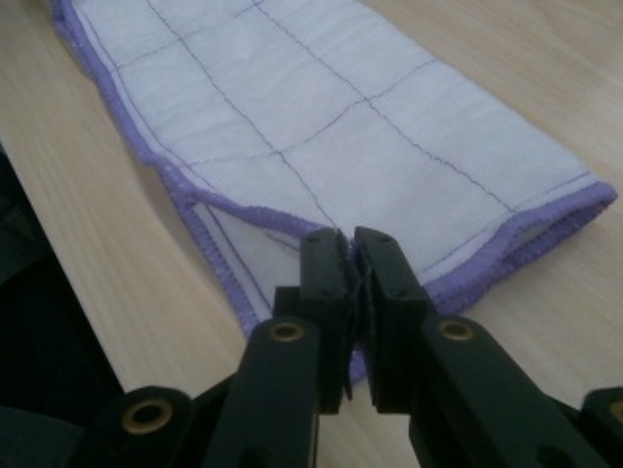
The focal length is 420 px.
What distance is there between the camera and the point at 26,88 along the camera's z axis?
0.703ft

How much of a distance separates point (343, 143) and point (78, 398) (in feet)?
0.658

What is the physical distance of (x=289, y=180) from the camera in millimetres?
168

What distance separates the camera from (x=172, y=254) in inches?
6.31

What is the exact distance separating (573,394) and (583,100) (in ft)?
0.411

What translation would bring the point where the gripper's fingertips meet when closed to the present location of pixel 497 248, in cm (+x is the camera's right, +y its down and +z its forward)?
(4.8, -0.2, 1.3)

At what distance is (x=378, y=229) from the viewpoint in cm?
15.0

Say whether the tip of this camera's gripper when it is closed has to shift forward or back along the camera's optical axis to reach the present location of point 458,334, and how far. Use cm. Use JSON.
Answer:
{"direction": "back", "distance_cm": 4.1}

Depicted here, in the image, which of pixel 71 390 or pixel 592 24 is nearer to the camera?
pixel 592 24

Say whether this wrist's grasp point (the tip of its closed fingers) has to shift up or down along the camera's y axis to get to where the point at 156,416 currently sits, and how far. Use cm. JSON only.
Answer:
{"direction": "down", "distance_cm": 1.8}

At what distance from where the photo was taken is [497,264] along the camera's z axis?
125 millimetres

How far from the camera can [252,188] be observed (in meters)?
0.166

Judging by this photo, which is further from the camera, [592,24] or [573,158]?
[592,24]

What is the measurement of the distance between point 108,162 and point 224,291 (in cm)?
9.0

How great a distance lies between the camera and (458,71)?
0.196 meters

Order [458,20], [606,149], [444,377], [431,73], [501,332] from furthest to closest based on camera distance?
[458,20] > [431,73] > [606,149] > [501,332] > [444,377]

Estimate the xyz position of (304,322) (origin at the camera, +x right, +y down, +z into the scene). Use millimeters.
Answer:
(-1, 15, 73)

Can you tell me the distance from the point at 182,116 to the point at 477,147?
0.127 meters

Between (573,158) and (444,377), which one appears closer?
(444,377)

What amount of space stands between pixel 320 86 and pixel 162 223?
0.304 ft

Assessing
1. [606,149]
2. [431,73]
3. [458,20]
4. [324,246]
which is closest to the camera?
[324,246]

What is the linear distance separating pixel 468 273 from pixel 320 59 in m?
0.130

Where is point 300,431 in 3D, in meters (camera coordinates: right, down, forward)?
(-0.001, 0.023, 0.049)

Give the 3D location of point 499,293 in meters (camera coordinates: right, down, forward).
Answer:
(0.060, 0.019, 0.135)

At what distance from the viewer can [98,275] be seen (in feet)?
0.519

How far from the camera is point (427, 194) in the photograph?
0.155 m

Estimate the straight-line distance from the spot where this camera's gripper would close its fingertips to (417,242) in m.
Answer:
0.039
